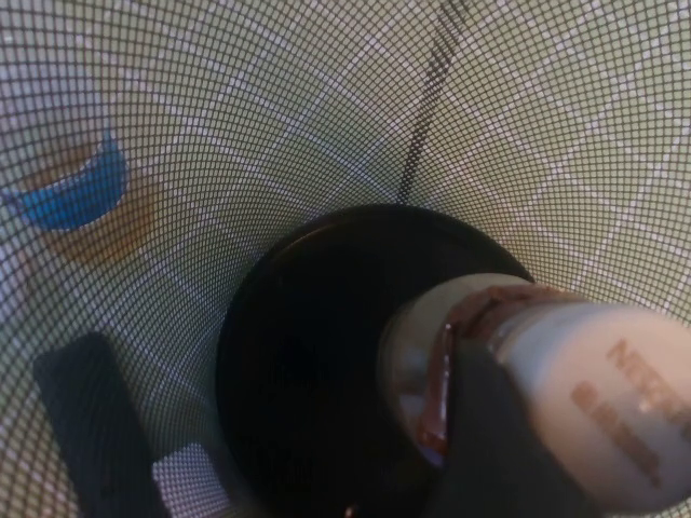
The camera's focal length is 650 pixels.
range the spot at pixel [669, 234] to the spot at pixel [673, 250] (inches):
0.4
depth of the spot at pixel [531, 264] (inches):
15.5
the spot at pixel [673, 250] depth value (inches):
15.6
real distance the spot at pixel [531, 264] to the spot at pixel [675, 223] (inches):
3.6
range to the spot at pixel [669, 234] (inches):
15.7
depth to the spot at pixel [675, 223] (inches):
15.8
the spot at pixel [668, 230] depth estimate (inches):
15.7
